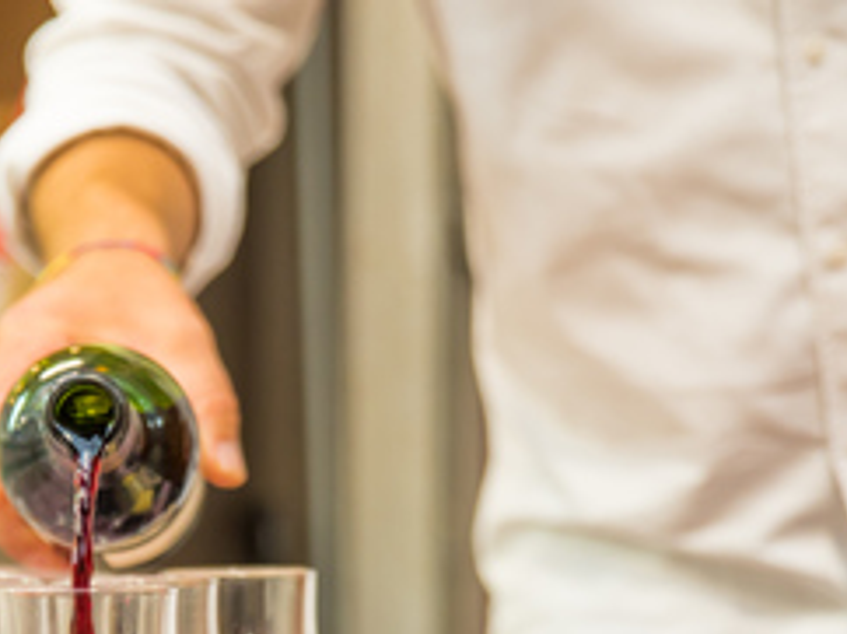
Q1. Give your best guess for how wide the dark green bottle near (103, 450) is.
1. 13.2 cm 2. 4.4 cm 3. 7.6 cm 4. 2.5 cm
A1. 3. 7.6 cm

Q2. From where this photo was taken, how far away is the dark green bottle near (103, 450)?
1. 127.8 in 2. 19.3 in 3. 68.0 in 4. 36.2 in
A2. 4. 36.2 in

